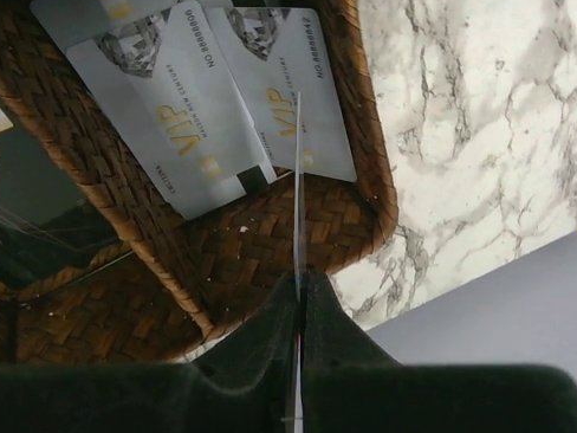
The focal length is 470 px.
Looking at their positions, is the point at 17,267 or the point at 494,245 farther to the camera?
the point at 494,245

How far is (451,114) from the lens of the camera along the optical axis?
0.285m

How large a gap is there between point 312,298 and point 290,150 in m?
0.128

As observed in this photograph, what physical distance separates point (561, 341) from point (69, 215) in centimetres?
41.3

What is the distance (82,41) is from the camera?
0.592ft

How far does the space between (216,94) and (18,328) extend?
15.2cm

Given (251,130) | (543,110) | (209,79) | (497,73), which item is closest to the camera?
(209,79)

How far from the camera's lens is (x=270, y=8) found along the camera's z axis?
0.173 m

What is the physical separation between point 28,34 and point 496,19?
0.229 meters

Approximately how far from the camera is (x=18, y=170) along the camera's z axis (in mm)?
202

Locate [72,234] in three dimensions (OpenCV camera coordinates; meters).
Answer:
(-0.104, 0.009, 0.231)

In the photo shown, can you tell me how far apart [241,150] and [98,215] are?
0.076 metres

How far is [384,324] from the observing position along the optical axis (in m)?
0.437

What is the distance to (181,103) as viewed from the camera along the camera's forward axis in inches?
8.21

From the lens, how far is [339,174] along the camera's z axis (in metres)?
0.225

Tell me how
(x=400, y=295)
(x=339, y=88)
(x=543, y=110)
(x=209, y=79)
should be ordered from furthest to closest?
1. (x=400, y=295)
2. (x=543, y=110)
3. (x=209, y=79)
4. (x=339, y=88)

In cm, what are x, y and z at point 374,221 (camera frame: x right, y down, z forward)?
(3.9, 0.2, 20.9)

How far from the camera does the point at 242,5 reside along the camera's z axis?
0.195m

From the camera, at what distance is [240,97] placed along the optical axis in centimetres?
21.6

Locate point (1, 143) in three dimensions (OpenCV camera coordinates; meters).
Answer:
(-0.114, -0.029, 0.193)

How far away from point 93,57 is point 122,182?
2.05 inches

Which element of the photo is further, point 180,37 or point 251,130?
point 251,130

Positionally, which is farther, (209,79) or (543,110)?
(543,110)
